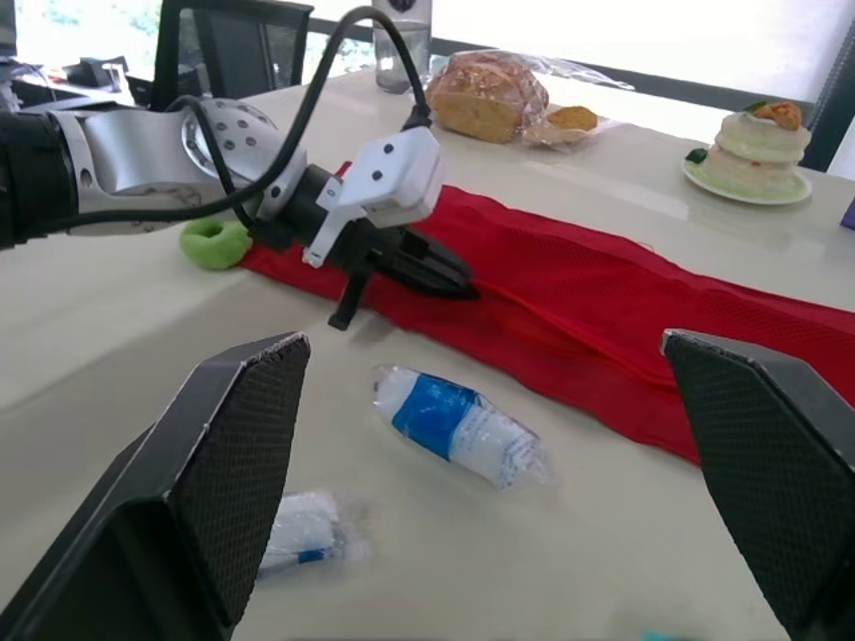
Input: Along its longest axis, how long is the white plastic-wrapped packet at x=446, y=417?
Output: About 4.1 inches.
